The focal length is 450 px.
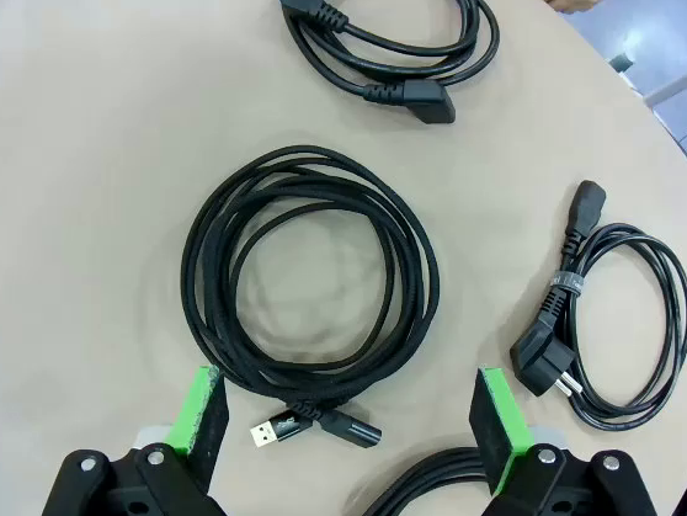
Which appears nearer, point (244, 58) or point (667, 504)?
point (244, 58)

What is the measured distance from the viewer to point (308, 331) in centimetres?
25.2

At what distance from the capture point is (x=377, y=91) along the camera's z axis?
10.11 inches

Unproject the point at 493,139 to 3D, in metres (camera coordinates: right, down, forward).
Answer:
(0.102, -0.080, 0.287)

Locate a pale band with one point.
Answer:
[565, 282]

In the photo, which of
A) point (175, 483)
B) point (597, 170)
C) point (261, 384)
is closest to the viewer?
point (175, 483)

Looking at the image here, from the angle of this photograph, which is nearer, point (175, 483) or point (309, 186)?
point (175, 483)

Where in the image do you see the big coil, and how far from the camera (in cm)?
(196, 282), 24.2 cm

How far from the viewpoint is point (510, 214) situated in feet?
0.929

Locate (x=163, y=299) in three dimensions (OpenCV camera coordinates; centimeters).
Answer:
(-10.2, 2.4, 23.8)

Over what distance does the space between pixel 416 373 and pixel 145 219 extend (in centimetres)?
18.4

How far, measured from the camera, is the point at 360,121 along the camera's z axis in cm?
27.1

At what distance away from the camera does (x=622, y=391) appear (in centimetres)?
28.8

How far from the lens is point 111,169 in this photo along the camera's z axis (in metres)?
0.240

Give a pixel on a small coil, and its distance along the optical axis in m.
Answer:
[682, 307], 0.309 m

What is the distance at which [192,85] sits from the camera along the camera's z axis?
0.834 feet

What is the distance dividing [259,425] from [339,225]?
124 millimetres

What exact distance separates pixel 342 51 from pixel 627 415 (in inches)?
13.38

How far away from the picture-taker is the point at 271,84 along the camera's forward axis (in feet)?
0.864

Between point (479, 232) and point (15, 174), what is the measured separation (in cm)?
30.2
